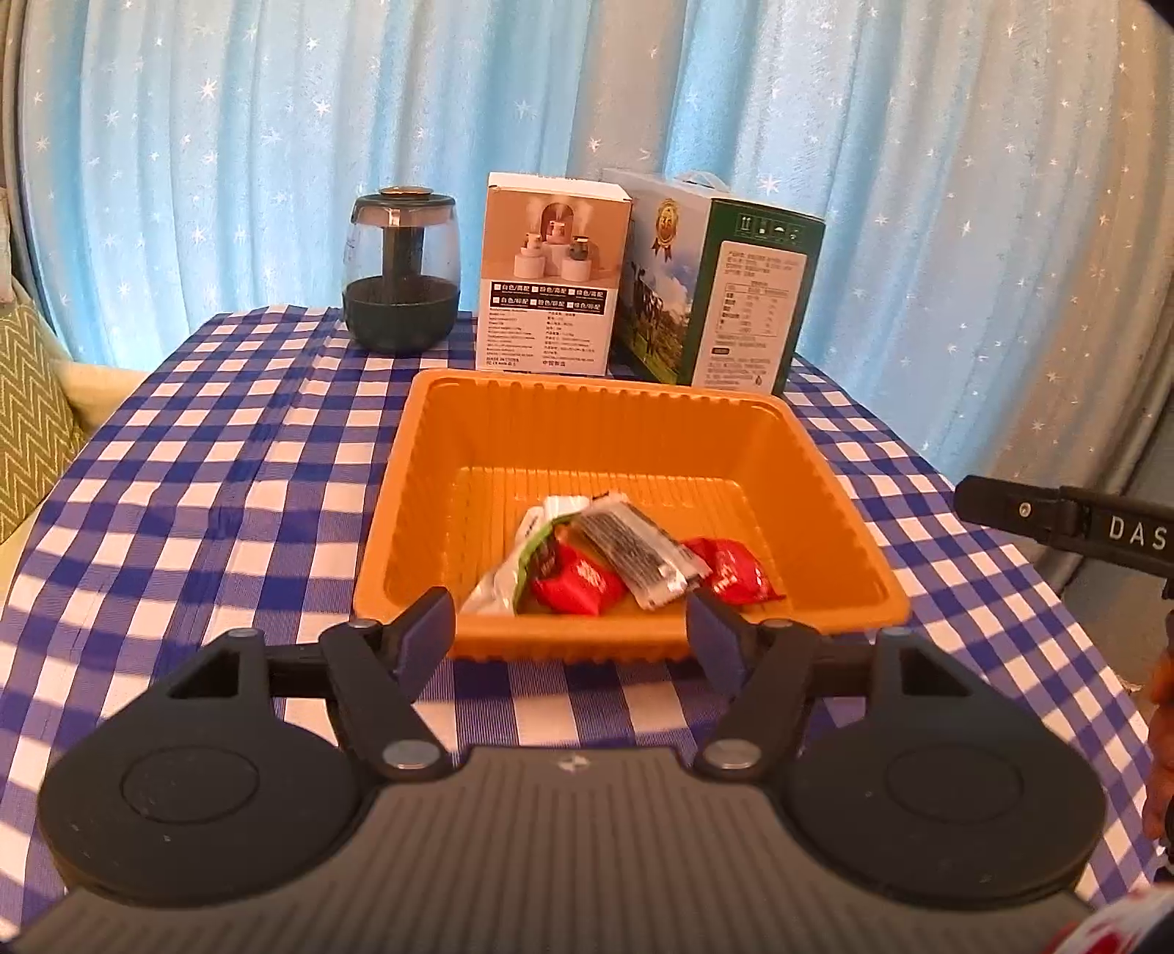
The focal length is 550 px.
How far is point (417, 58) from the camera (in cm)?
59.0
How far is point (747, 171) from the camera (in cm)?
64.7
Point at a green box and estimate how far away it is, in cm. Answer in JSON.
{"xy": [719, 269], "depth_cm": 42.9}
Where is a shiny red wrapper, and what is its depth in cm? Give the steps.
Position in the image: (572, 584)
Opposite edges: (542, 565), (609, 607)
Size in pixels = √((609 − 542)² + (607 − 565)²) = 79 px
Actual size ≈ 4.2 cm
Distance = focal length × actual size / size in pixels = 550 × 4.2 / 79 = 29.2 cm
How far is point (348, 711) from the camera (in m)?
0.067
